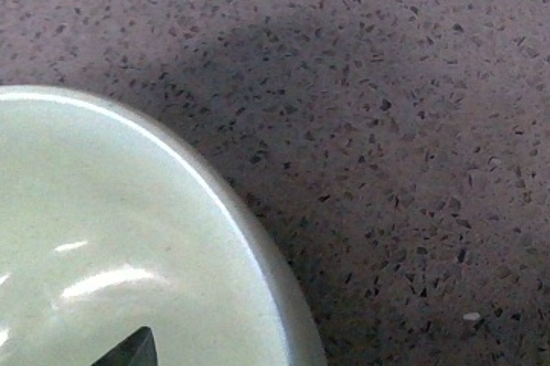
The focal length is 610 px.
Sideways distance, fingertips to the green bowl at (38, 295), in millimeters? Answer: 83mm to the left, more or less.
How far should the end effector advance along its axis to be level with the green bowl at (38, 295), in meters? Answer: Approx. 0.043m.
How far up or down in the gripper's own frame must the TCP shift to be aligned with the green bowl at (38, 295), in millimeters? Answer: The gripper should go 24mm down.
